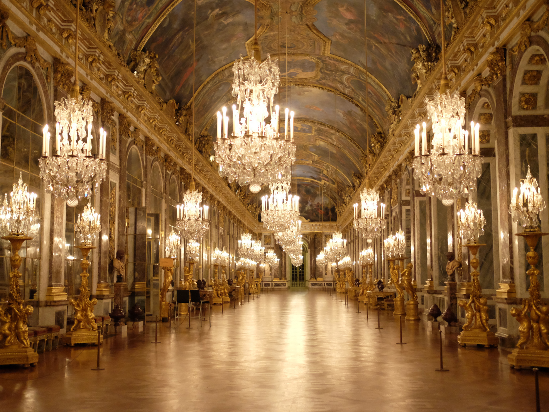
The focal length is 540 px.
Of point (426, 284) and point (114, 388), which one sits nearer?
point (114, 388)

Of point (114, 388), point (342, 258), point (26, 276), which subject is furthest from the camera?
point (342, 258)

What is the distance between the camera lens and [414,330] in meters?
14.4

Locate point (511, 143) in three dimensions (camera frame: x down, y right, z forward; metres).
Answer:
(-1.22, 4.62, 10.57)

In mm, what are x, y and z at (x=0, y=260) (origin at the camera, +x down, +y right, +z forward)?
(961, -4800, 9388)

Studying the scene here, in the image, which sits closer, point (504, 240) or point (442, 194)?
point (442, 194)

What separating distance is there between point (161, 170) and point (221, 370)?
13.6 m

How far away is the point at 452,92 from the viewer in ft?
47.5

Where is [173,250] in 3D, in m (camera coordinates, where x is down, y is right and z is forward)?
(1.47, -3.37, 17.83)

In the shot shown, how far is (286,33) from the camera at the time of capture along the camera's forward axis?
18540 millimetres

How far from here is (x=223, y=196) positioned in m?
35.4

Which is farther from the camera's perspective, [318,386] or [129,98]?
[129,98]

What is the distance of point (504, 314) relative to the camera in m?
10.5

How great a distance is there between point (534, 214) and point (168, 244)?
41.4 ft

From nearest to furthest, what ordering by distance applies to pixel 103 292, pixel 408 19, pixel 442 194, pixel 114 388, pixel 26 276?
pixel 114 388
pixel 442 194
pixel 26 276
pixel 103 292
pixel 408 19

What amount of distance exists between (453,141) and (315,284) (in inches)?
1917

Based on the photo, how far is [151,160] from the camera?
19091mm

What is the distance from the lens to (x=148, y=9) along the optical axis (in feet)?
50.3

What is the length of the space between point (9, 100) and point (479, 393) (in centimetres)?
917

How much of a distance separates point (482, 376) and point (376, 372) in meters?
1.49

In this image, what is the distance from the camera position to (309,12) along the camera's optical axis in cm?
1871

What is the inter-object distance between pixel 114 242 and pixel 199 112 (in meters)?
10.7

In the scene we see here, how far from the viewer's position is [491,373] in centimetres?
791
